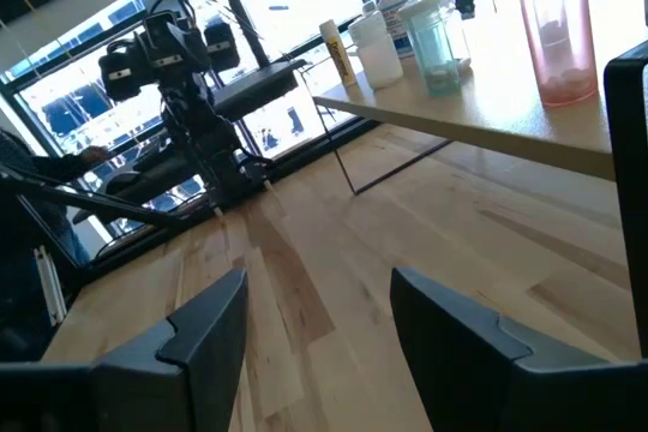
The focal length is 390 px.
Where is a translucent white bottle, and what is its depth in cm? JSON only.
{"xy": [372, 40], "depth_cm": 33.8}
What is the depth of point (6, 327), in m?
0.745
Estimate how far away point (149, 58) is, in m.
0.528
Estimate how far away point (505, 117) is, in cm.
19.1
